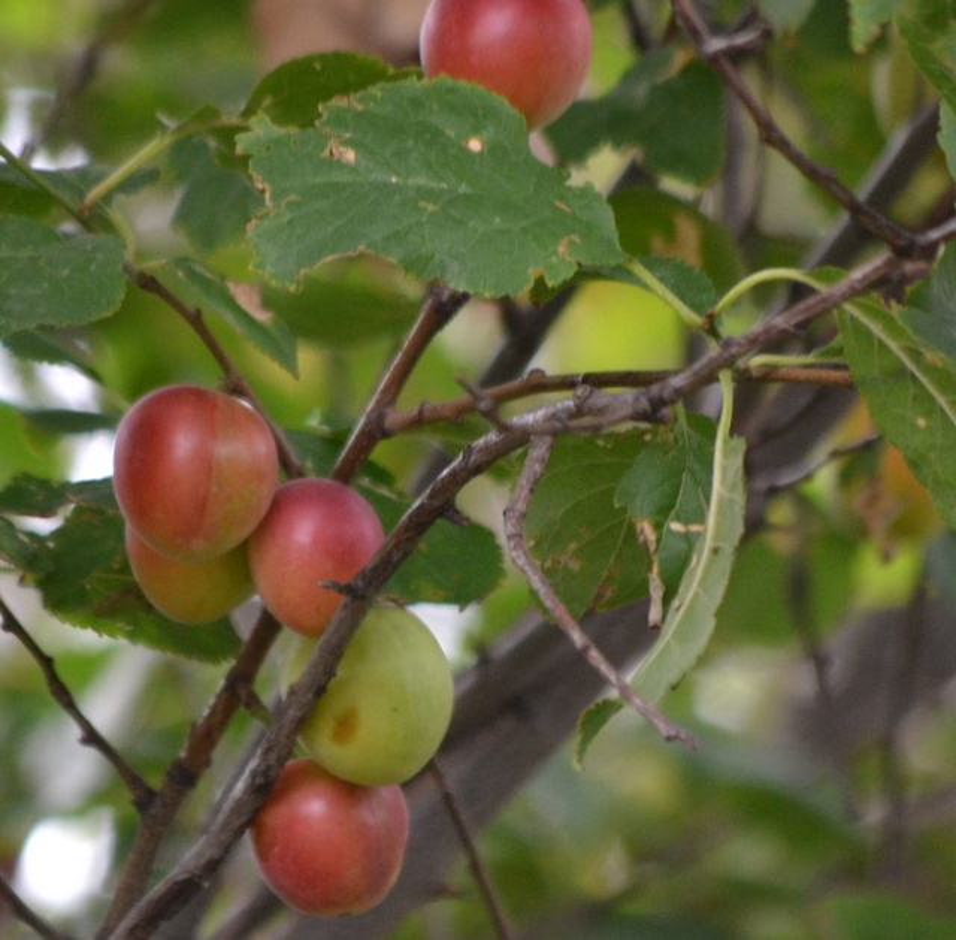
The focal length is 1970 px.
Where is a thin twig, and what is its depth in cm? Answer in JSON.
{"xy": [420, 523], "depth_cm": 32.3}
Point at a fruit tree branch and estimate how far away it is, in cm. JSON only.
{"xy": [187, 770], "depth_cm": 37.1}
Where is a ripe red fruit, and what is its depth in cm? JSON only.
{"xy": [193, 471], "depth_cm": 34.1}
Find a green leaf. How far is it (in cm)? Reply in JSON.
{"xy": [424, 193], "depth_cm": 32.9}
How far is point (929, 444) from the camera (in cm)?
34.0
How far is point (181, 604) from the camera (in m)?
0.360
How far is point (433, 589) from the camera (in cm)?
39.4
